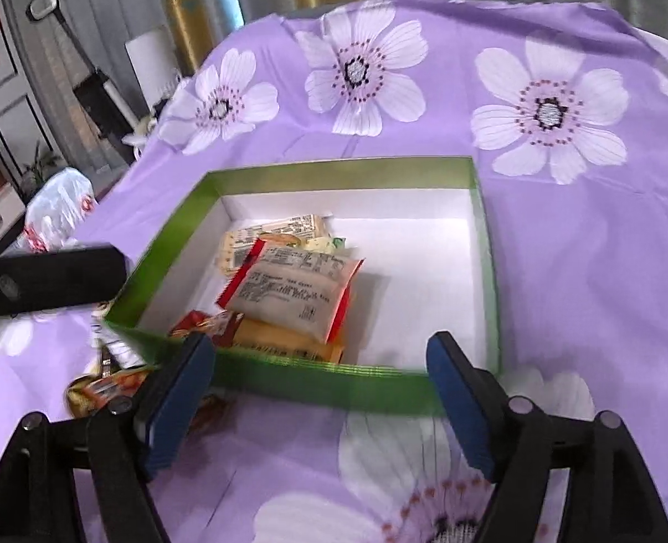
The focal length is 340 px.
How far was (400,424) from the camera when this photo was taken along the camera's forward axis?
0.202 meters

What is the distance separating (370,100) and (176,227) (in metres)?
0.363

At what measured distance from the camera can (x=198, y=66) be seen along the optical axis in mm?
1019

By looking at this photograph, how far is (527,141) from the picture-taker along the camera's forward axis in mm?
384

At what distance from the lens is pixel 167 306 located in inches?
11.32

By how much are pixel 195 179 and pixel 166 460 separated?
0.472 m

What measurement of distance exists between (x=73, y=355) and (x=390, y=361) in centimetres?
32.4

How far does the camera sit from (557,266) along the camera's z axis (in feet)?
0.835

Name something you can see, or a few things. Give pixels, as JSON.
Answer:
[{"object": "green box", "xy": [481, 244]}]

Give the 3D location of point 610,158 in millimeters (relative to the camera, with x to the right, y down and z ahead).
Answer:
(362, -137, 314)

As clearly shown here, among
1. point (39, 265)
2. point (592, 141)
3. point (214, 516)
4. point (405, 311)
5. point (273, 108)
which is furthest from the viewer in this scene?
point (273, 108)

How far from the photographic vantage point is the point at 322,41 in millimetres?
447

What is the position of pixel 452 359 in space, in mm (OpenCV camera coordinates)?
(36, 27, 97)

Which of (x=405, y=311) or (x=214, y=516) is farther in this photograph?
(x=405, y=311)

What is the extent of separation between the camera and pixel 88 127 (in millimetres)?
1502

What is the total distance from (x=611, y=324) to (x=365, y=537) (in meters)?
0.235

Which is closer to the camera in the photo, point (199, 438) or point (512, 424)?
point (512, 424)

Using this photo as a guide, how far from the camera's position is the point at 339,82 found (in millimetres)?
480
